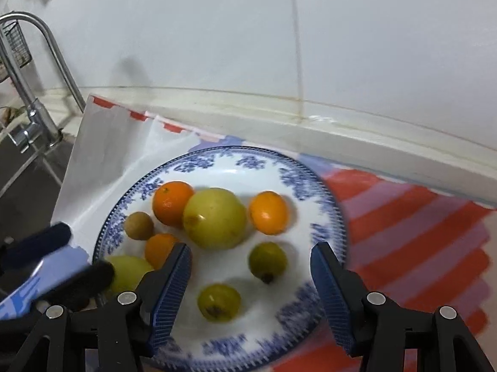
**Question:** need width of the big yellow-green fruit located at x=215, y=217
Measure in centimeters.
**Answer:** 4.7 centimetres

**Question:** How far off is the blue-patterned white plate located at x=281, y=312 from whoever took this picture? Measure in centimeters.
**Answer:** 15.7 centimetres

